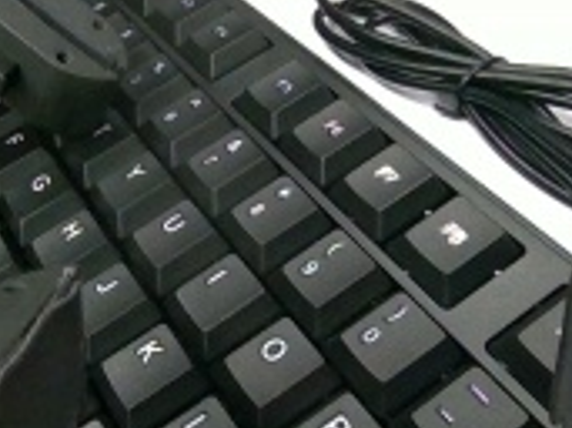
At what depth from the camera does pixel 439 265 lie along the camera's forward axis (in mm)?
132

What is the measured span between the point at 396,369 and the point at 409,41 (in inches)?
3.83

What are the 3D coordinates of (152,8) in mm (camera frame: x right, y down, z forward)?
(-38, -58, 207)

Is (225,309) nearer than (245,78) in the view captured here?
Yes

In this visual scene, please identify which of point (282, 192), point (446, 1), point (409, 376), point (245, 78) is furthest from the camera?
point (446, 1)

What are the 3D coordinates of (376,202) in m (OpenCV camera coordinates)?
(0.017, -0.002, 0.144)

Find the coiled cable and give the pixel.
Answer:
[543,108]

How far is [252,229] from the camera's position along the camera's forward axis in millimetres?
147

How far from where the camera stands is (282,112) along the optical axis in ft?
0.55

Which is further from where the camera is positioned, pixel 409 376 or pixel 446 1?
pixel 446 1

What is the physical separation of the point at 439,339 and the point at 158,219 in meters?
0.06

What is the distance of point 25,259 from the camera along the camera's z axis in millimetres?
161

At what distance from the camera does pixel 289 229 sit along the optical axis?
0.14 metres

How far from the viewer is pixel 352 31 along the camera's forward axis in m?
0.20

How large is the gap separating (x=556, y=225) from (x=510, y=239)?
31 mm

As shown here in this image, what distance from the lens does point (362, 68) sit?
203mm

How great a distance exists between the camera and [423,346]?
0.405ft

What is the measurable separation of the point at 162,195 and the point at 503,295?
7.4cm
